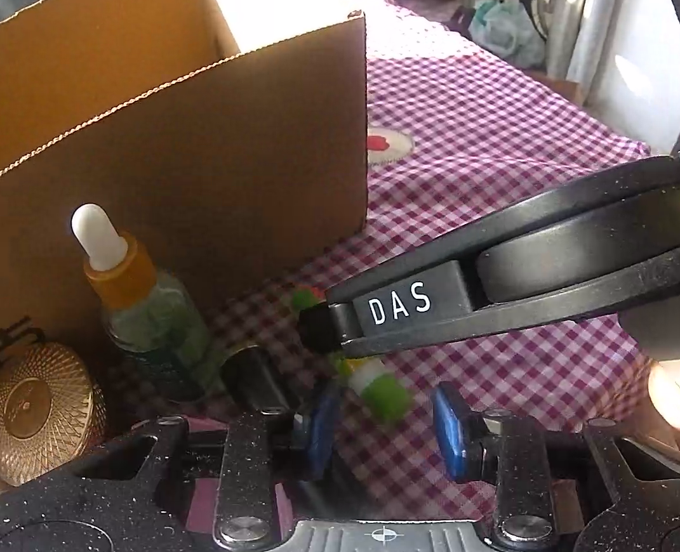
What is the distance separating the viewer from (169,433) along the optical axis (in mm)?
91

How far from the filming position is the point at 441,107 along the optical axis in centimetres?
29.3

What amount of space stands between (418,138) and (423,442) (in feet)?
0.589

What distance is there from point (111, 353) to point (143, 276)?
2.87 inches

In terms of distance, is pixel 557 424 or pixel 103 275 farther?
pixel 557 424

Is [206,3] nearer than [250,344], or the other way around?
[250,344]

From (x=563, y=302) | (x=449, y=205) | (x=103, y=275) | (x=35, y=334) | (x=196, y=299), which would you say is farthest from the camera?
(x=449, y=205)

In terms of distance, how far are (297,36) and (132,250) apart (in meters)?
0.082

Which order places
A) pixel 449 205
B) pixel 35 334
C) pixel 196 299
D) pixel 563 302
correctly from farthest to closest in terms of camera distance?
pixel 449 205 → pixel 196 299 → pixel 35 334 → pixel 563 302

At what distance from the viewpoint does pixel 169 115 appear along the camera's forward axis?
0.130m

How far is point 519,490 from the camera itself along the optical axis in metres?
0.068

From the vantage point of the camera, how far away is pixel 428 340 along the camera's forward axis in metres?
0.090

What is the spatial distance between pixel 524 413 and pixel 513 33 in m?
1.225

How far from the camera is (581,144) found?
0.870ft

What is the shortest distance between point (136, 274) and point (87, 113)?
0.771ft

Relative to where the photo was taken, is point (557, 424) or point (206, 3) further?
point (206, 3)

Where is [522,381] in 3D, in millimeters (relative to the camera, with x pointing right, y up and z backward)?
(72, -42, -178)

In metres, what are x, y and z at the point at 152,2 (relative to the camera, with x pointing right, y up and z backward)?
(-0.131, 0.183, -0.267)

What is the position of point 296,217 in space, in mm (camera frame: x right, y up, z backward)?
(-18, 24, -196)

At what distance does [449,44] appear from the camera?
346 millimetres

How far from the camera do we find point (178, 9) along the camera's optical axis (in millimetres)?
281

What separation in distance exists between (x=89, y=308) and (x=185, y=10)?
0.749ft

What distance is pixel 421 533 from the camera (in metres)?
0.061
